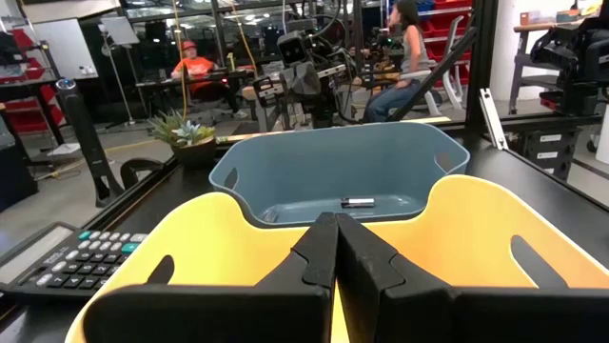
Query: Looking at this photo, what's the depth of the spot at pixel <420, 276>?
a: 0.06 m
b: 0.03 m
c: 0.13 m
d: 0.27 m
Result: a: 0.06 m
Query: Tell me how far into the scene the spot at pixel <290, 69> sits, measured from the camera.
a: 1.54 m
b: 0.56 m
c: 0.93 m
d: 0.34 m
Result: b: 0.56 m
Query: Which of these two is further from the camera: the spot at pixel <10, 227>, the spot at pixel <49, 93>?
a: the spot at pixel <10, 227>
b: the spot at pixel <49, 93>
Result: b: the spot at pixel <49, 93>
